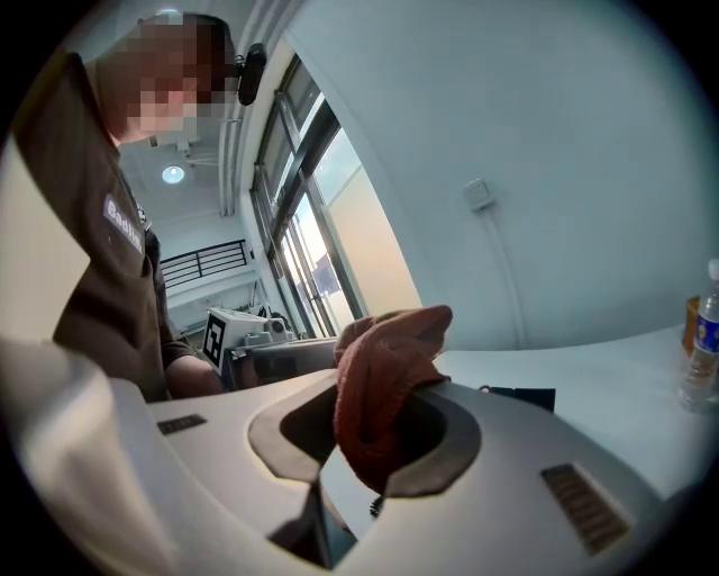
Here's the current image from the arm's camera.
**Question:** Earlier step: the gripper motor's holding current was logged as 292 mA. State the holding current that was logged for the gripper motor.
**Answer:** The logged holding current was 292 mA.

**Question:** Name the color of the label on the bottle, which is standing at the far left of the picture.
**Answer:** Blue, but the bottle is at the far right.

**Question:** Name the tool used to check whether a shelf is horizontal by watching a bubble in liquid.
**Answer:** A spirit level

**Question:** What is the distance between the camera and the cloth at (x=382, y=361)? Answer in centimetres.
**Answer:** 8 cm

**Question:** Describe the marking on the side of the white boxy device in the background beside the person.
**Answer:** A black-and-white square marker pattern

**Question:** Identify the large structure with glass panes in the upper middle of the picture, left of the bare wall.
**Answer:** A window

